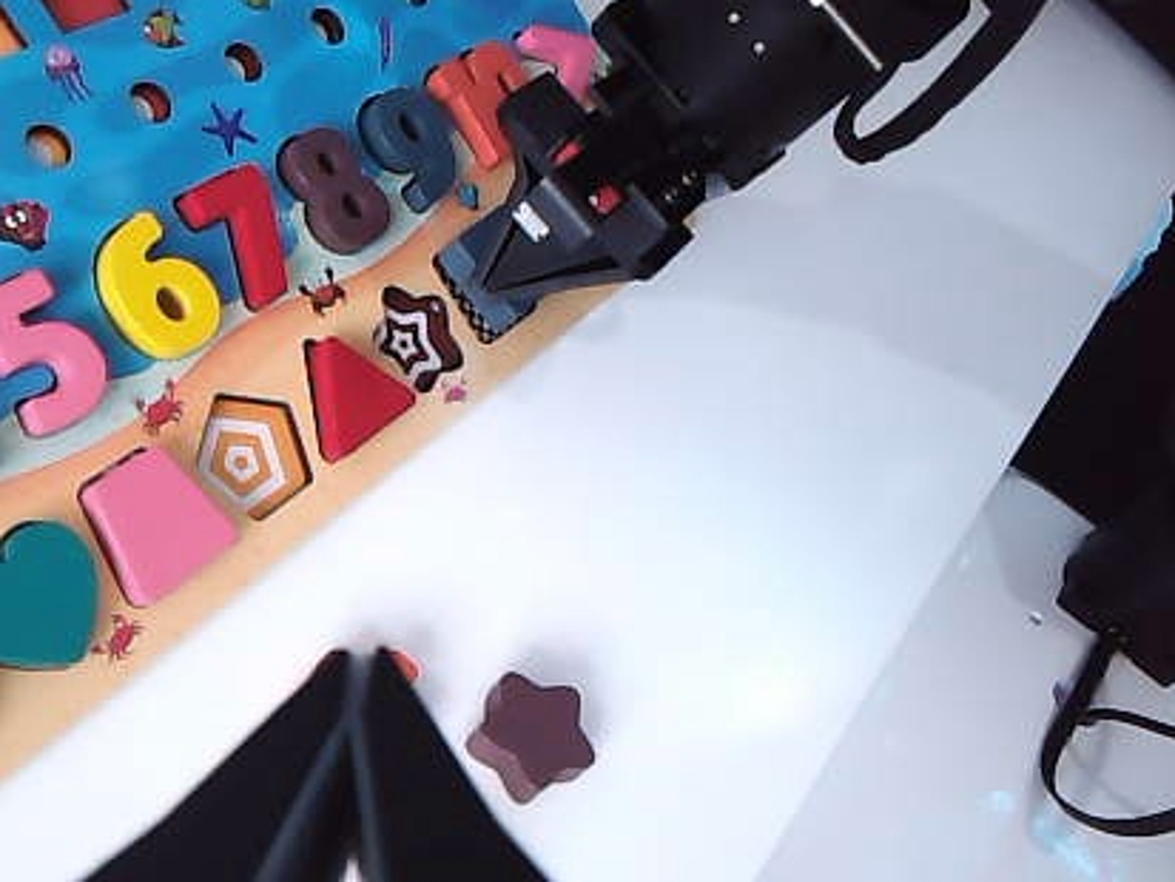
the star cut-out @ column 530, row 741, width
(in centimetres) 3.4 centimetres
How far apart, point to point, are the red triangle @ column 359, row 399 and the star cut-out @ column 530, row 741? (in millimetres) 117 millimetres
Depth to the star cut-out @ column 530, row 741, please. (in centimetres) 36.6 centimetres
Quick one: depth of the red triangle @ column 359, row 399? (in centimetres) 40.3 centimetres
